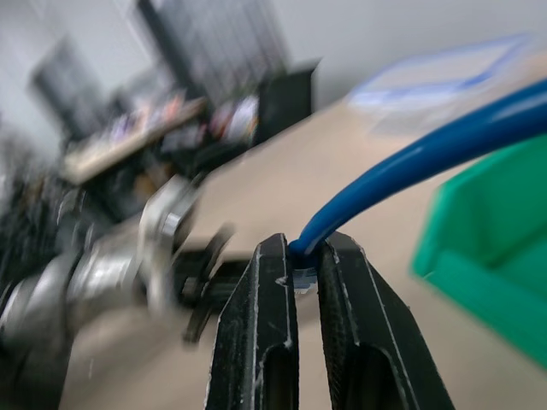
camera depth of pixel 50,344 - 273 millimeters
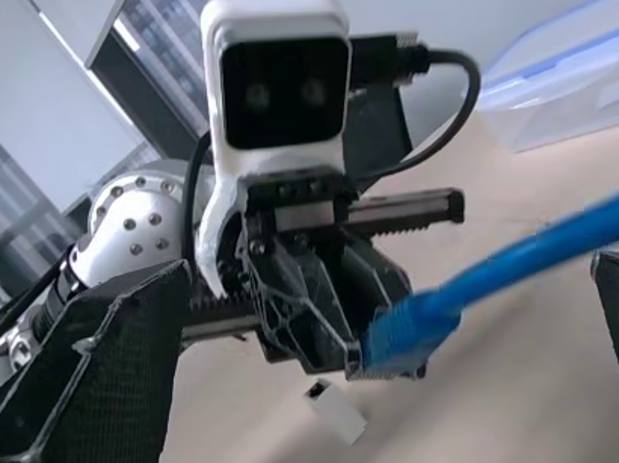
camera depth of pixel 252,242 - 183 millimeters
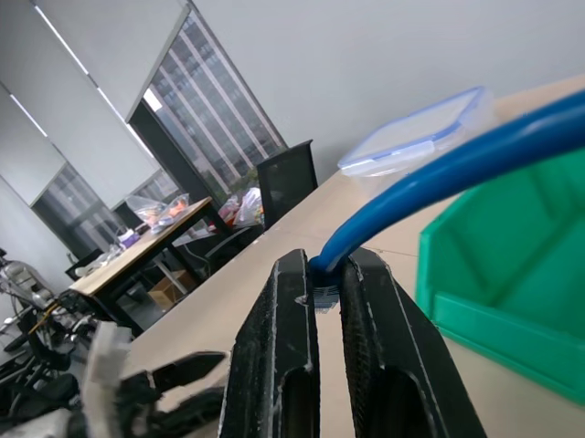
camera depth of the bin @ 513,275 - 247 millimeters
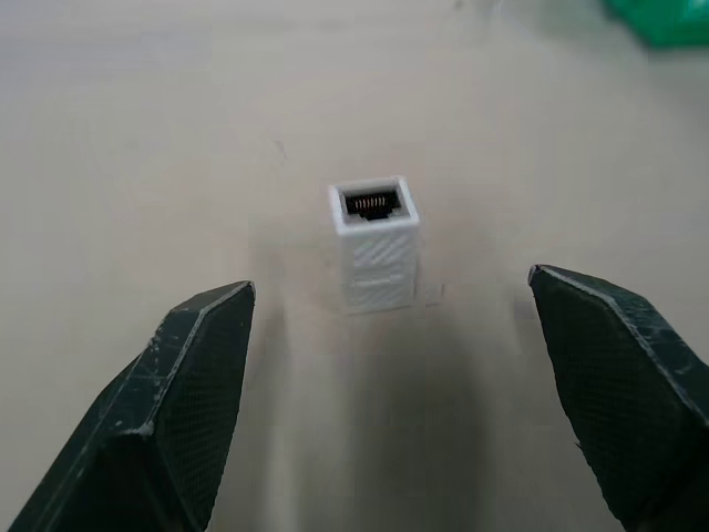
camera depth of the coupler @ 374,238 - 97 millimeters
